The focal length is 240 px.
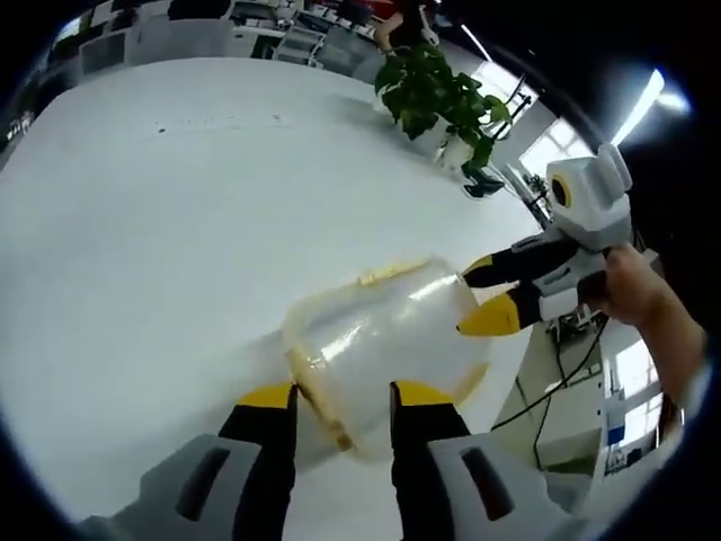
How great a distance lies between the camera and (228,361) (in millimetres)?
150

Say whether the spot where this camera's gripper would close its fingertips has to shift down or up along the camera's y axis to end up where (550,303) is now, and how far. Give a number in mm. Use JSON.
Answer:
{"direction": "up", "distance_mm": 28}

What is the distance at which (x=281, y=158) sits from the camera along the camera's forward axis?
11.56 inches

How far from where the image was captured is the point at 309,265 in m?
0.229

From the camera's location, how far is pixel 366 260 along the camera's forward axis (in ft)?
0.882

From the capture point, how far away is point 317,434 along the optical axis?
0.150 metres

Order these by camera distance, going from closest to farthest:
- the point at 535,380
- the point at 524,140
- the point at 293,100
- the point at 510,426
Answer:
the point at 293,100, the point at 510,426, the point at 535,380, the point at 524,140

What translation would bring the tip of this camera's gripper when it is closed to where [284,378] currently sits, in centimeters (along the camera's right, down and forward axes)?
(-5.2, 3.0, 4.0)

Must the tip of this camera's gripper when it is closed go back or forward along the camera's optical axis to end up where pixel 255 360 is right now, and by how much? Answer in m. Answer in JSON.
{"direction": "forward", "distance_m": 0.036}

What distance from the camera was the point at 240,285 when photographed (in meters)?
0.184

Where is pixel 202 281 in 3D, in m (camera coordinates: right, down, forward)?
(-0.127, 0.007, 0.168)

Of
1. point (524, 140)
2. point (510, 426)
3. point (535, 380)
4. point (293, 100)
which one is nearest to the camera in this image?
point (293, 100)

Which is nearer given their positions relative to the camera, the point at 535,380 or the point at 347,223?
the point at 347,223

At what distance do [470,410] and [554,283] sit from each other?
18.7 cm

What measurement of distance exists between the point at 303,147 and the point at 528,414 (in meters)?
2.476

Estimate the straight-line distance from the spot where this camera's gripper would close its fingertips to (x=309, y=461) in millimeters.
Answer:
98

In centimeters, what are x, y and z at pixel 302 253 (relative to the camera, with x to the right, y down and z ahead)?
(-5.3, -1.9, 23.2)

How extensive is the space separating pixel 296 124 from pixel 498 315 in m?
0.425

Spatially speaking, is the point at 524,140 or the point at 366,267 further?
the point at 524,140

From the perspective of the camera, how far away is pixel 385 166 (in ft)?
1.386

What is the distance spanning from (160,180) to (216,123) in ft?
0.524

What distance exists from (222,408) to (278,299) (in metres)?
0.103

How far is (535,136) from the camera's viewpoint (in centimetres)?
341.1

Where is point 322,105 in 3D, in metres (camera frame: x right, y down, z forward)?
(-0.081, -0.407, 0.475)

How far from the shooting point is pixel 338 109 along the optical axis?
1.631 ft

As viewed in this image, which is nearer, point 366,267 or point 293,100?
point 366,267

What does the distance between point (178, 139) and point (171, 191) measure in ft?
0.383
